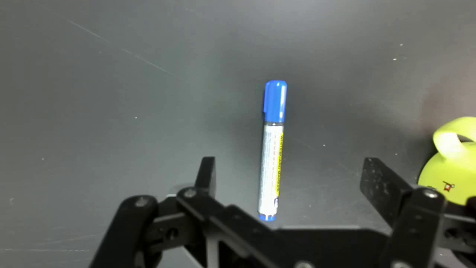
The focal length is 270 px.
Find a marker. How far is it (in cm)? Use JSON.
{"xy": [273, 156], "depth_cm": 24.7}
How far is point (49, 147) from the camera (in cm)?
28.2
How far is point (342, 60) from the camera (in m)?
0.243
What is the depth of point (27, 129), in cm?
28.1
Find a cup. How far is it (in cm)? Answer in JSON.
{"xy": [451, 174], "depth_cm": 21.7}
